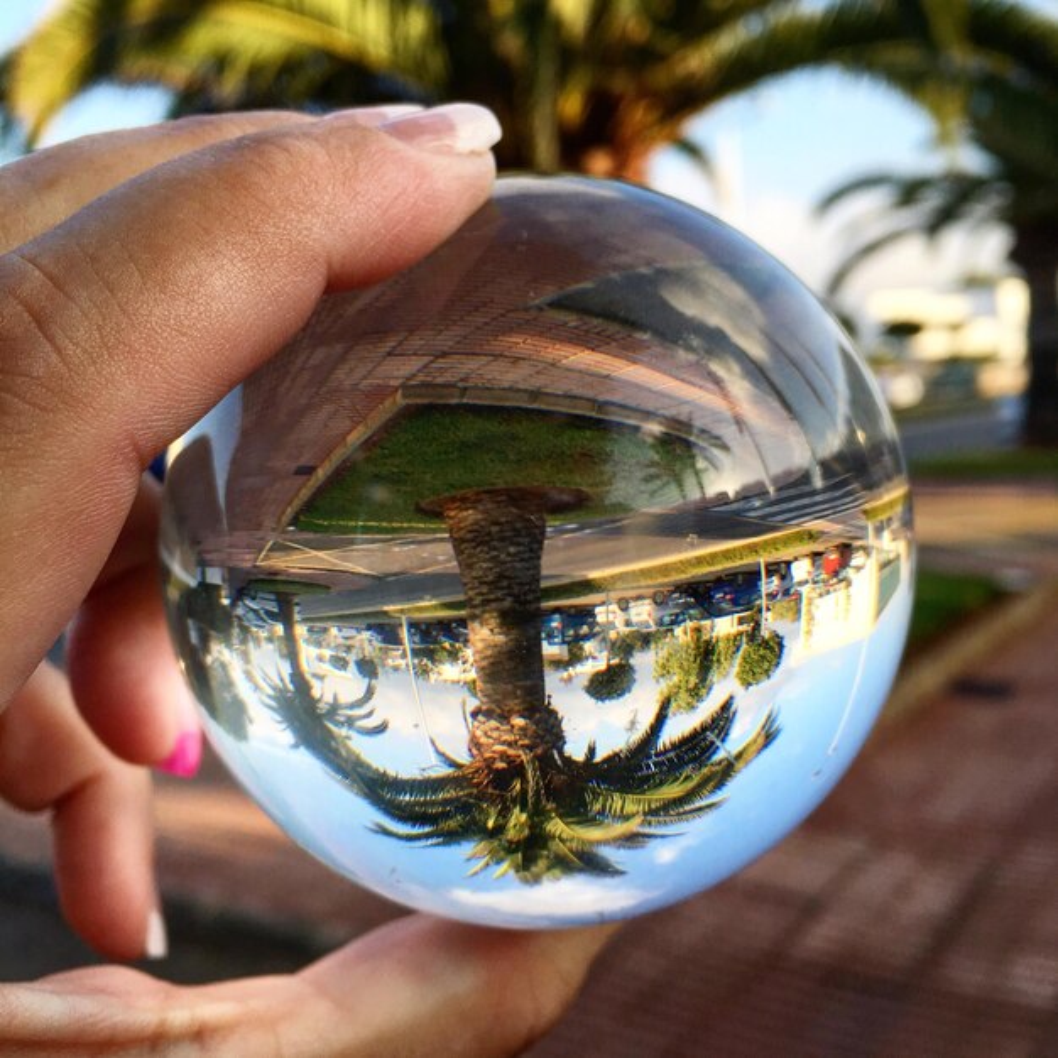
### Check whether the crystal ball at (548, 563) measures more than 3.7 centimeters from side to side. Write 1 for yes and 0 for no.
1

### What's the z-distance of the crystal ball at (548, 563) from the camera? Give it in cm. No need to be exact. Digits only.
17

